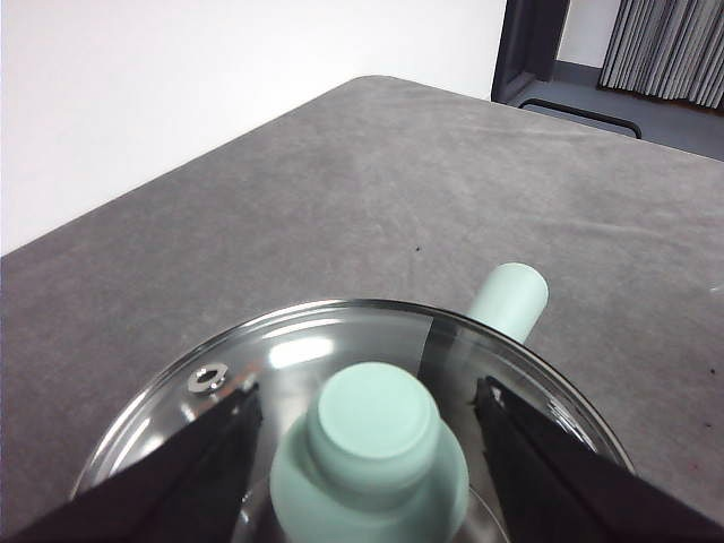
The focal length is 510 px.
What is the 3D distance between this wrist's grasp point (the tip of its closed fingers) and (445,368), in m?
0.08

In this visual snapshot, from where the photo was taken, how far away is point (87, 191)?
1.604 ft

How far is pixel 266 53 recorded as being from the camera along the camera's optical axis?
62.5 centimetres

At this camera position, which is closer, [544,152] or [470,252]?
[470,252]

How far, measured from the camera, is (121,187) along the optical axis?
0.52 meters

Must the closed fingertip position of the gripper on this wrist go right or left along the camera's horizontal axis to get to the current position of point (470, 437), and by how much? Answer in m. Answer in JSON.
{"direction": "right", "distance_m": 0.035}

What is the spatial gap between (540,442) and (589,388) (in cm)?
30.0

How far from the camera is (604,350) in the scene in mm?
386

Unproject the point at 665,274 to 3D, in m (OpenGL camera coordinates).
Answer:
(0.262, -0.002, -0.458)

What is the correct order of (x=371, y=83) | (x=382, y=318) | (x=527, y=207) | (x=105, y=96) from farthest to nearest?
(x=371, y=83)
(x=527, y=207)
(x=105, y=96)
(x=382, y=318)

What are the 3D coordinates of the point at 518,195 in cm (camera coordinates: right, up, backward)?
(15.9, 8.3, -55.3)

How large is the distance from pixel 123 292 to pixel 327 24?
48.0cm

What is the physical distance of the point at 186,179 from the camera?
1.803ft

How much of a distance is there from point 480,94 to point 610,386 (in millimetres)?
1117

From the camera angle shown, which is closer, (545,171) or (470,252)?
(470,252)

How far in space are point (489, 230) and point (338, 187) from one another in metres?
0.17

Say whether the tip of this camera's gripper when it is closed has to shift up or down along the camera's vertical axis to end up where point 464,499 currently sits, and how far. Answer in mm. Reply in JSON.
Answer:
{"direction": "down", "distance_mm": 25}

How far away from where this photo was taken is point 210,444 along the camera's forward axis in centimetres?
9.2

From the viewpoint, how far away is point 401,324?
20.2cm

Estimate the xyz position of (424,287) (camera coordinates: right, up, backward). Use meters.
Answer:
(0.046, -0.013, -0.431)

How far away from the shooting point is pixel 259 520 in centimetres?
14.6

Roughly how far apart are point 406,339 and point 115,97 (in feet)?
1.38

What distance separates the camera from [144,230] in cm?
47.6

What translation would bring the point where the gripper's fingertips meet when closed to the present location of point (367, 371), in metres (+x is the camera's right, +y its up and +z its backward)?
(-0.002, 0.005, -0.002)

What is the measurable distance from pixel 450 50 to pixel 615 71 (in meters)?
2.36

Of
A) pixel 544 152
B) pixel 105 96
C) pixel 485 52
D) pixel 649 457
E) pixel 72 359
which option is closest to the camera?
pixel 649 457

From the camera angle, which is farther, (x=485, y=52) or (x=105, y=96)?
(x=485, y=52)
